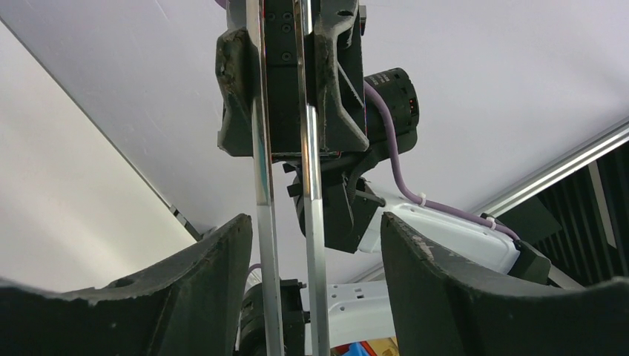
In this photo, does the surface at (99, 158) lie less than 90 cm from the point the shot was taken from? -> yes
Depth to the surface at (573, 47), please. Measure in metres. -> It's 0.600 m away.
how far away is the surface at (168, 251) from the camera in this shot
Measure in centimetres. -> About 46.1 cm.
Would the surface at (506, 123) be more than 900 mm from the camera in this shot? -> no
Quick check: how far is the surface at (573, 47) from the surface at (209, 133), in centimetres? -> The distance is about 69.8 cm.
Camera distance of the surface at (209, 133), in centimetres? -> I'd say 57.4 cm.
